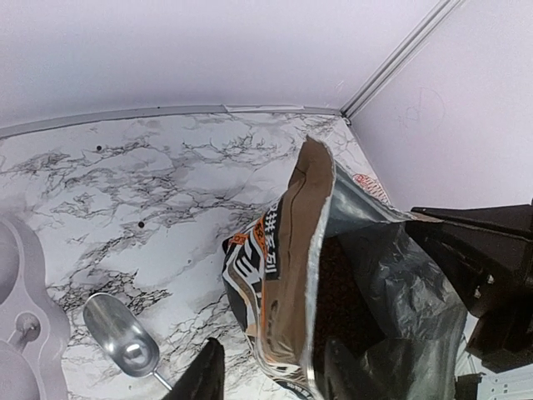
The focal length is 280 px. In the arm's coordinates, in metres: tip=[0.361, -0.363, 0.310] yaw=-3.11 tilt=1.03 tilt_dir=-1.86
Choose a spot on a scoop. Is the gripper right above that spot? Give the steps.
Scoop: at (112, 324)
Going straight down, the gripper lands at: (173, 347)
Offset right in the picture ≈ -0.082 m
Offset up in the picture ≈ 0.019 m
Picture right, in the arm's axes = (cos(yaw), sin(yaw)) = (cos(-3.11), sin(-3.11)) = (-1.000, -0.032)
Picture up, in the arm's axes = (-sin(yaw), cos(yaw)) = (0.032, -1.000)
Move = offset right × picture right + offset up × picture up = -0.082 × (-1.000, -0.032) + 0.019 × (0.032, -1.000) = (0.083, -0.016) m
Goal = tip + move = (0.361, -0.363) + (0.083, -0.016) = (0.444, -0.379) m
Length of the move = √(0.083² + (-0.016)²) = 0.085 m
Lined up (within 0.02 m)? 0.085 ≥ 0.02, so no
